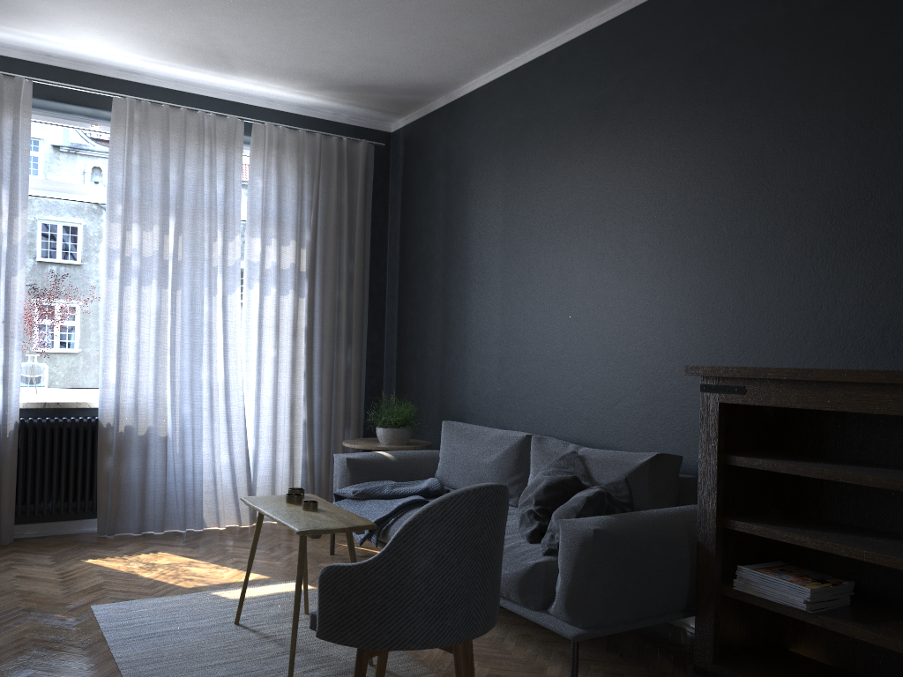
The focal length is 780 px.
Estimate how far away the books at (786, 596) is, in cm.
273.2
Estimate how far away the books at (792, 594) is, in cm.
273.4
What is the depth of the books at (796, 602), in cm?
273.2
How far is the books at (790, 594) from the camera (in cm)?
273.5
